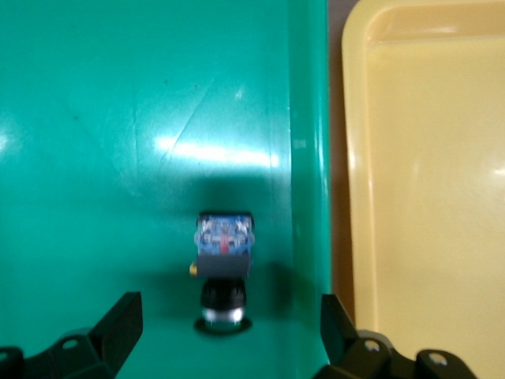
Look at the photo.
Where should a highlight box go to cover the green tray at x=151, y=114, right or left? left
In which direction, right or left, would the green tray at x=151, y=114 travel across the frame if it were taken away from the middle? left
